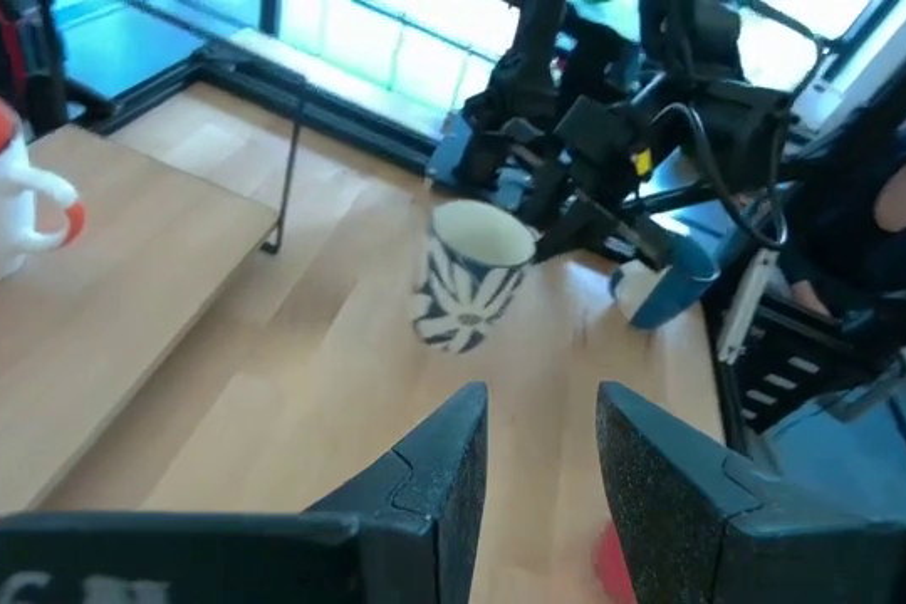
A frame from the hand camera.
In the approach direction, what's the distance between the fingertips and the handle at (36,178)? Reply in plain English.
In the gripper's forward direction, the gap from the tips to the handle at (36,178) measures 228 millimetres.
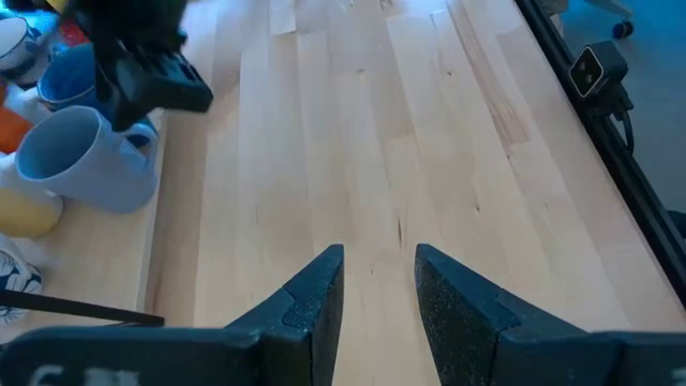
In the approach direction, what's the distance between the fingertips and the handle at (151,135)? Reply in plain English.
In the gripper's forward direction, the gap from the tips to the handle at (151,135) measures 336 millimetres.
